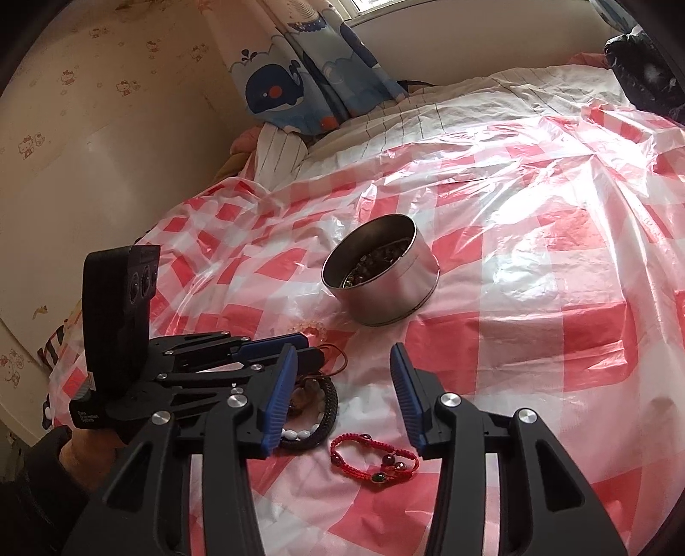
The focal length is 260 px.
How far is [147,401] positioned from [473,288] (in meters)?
0.218

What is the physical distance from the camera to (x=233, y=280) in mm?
345

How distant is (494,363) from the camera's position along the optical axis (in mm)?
137

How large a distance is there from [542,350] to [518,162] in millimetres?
266

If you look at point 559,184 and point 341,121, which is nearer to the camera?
point 559,184

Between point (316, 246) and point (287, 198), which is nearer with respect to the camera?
point (316, 246)

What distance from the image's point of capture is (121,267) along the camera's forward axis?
0.091 m

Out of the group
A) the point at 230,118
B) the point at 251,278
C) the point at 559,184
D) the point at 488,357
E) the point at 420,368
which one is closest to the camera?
the point at 488,357

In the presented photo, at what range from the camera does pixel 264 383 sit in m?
0.090

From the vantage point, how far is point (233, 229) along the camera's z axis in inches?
23.15

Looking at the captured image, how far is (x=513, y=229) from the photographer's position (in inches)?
7.72

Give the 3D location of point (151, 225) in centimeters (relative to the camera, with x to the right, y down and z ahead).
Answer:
(-74.5, -24.0, 80.4)

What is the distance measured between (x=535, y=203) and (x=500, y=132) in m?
0.262

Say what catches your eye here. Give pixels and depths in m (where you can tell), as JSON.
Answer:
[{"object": "round metal tin", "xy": [385, 299], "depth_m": 0.205}, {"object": "whale-print curtain", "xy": [283, 90], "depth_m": 0.772}, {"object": "red cord bracelet", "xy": [375, 460]}]

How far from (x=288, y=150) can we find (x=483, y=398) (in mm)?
859

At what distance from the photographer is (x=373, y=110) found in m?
0.765

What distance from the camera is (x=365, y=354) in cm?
19.9

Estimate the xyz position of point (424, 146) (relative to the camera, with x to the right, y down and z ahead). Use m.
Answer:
(0.148, -0.257, 0.420)
